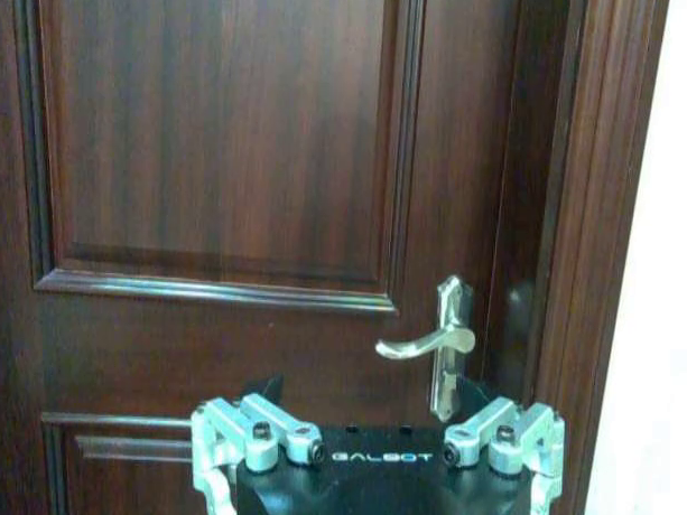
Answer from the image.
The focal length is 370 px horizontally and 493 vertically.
1. Tell me how far into the scene pixel (7, 207) sits, measured from the camera. Report lengths in inches. Tell me briefly.
The camera sees pixel (7, 207) at a depth of 16.6 in.
2. Tell me how far into the scene pixel (140, 81) sits, measured from the camera. Report lengths in inches. Tell me briefly.
The camera sees pixel (140, 81) at a depth of 16.2 in.
3. Tell me how far into the scene pixel (289, 202) sits, measured from the camera. Report lengths in inches. Tell me briefly.
The camera sees pixel (289, 202) at a depth of 17.0 in.
